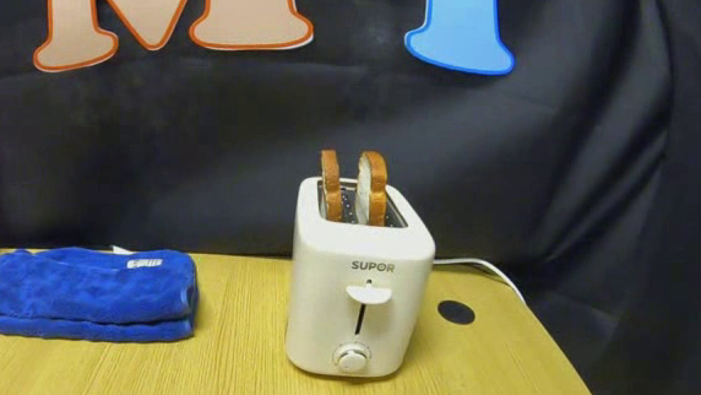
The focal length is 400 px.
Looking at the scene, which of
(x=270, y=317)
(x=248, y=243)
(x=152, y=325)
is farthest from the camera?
(x=248, y=243)

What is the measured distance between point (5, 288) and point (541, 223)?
0.809 m

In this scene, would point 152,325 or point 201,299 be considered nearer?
point 152,325

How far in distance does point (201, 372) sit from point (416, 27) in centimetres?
56.2

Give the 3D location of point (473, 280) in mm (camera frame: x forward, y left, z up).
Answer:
(625, -210, -142)

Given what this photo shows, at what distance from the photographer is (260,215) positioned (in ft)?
1.927

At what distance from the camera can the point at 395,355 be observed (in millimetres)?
358

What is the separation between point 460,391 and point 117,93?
620 mm

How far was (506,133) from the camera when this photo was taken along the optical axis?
0.554 m

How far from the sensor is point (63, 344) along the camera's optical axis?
33.2cm

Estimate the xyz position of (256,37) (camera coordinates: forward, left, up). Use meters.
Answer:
(0.494, 0.108, 0.254)

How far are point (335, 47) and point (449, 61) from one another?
0.158 meters

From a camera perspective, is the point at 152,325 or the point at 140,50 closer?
the point at 152,325

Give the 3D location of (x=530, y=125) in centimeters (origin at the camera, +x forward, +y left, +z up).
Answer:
(54.9, -27.5, 13.4)

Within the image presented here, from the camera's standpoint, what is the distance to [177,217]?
574 millimetres

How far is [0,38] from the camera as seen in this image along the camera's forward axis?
38.8cm

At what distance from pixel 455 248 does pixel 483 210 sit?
3.27 inches

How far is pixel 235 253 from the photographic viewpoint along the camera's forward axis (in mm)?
605

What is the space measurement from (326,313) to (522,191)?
1.332 ft

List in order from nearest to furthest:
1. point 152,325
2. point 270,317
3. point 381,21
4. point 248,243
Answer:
point 152,325, point 270,317, point 381,21, point 248,243

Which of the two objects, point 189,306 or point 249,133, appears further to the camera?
point 249,133

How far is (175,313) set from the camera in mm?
387

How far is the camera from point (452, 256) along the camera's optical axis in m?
0.624
